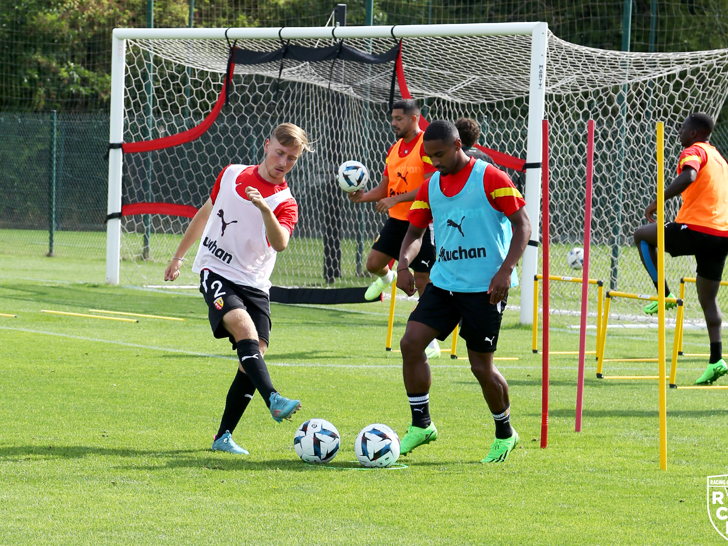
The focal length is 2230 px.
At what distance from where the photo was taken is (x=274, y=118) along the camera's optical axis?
1405 inches

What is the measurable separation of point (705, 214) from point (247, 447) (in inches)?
318

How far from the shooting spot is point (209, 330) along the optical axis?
22.5 metres

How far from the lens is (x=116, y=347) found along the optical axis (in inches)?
770

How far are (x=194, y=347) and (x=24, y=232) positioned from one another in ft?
97.7

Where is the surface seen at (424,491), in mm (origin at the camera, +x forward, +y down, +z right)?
(10253, 1005, 276)

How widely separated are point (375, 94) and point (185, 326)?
8346 millimetres

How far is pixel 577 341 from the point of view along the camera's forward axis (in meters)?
23.1

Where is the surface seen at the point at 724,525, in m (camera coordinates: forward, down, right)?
(9.21, 1.04, 1.49)

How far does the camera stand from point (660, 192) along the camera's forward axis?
11.0 meters

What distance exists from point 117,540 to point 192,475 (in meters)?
2.26

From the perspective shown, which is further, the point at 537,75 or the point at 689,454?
the point at 537,75

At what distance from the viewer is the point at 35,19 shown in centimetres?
6109

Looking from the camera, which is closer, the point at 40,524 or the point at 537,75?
the point at 40,524

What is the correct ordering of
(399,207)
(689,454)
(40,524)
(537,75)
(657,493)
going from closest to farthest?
1. (40,524)
2. (657,493)
3. (689,454)
4. (399,207)
5. (537,75)

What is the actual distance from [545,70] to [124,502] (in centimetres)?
1574

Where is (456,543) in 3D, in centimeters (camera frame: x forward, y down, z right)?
(849, 103, 35)

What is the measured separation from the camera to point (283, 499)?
9.74 meters

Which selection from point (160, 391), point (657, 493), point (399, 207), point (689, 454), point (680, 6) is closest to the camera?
point (657, 493)

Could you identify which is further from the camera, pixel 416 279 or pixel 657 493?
pixel 416 279

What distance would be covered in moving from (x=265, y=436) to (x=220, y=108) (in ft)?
53.7

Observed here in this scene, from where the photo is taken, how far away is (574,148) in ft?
112

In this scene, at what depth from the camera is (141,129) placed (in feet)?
119
